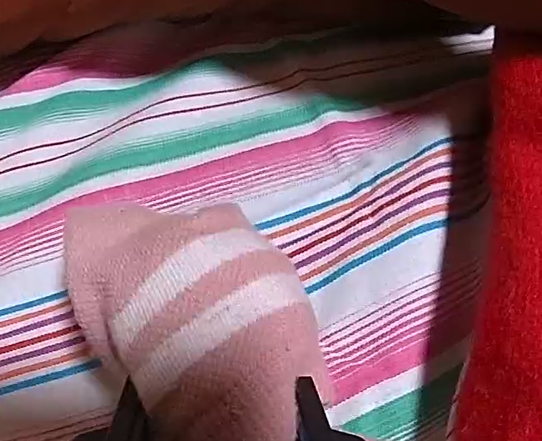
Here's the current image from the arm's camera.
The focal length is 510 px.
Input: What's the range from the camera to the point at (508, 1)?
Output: about 153mm
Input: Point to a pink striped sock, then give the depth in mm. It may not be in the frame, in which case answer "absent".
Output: (211, 323), 105mm
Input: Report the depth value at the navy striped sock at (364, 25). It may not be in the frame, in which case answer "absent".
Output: absent
